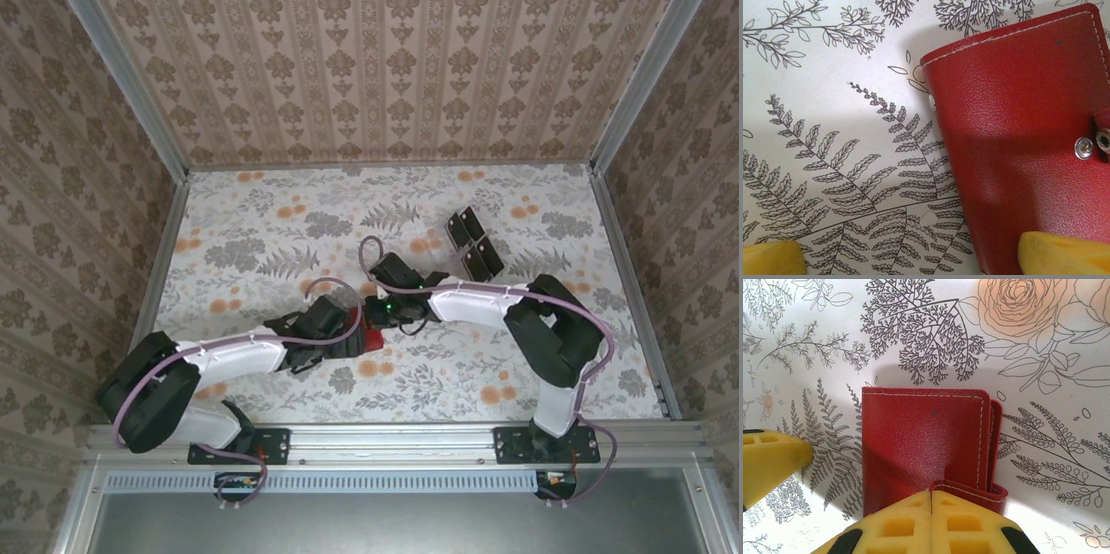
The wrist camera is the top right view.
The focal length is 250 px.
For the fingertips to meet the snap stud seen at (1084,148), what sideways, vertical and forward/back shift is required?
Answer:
Right 0.064 m, then up 0.032 m, then forward 0.015 m
